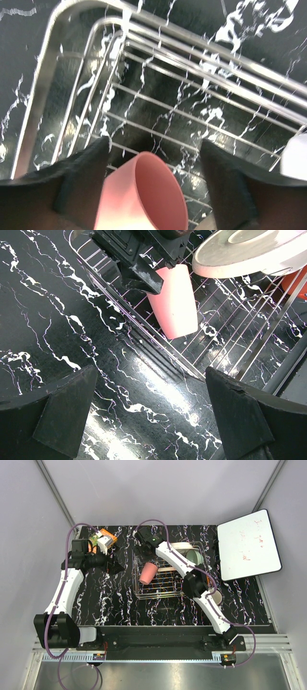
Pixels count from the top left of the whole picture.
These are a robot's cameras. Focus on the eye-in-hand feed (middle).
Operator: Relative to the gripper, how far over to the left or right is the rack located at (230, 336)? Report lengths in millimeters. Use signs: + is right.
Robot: +168
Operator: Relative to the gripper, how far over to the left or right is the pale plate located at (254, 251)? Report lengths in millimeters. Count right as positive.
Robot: +126
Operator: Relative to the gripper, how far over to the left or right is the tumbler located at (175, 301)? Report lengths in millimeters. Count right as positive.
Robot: +32
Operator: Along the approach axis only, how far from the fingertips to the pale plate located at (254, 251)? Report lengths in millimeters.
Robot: 159
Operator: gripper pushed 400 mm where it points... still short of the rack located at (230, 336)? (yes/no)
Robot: no
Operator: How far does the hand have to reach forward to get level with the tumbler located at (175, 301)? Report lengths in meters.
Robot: 0.148
